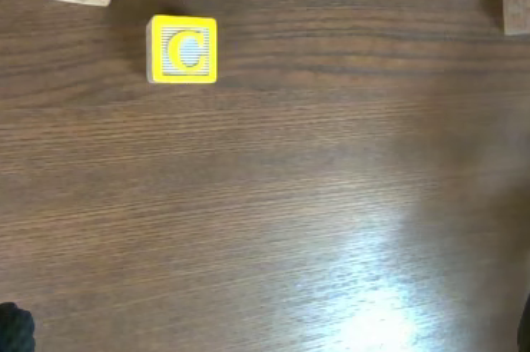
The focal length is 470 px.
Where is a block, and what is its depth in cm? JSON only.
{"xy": [179, 35], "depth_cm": 21.4}
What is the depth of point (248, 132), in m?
0.263
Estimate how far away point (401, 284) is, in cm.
31.1
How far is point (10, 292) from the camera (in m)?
0.236
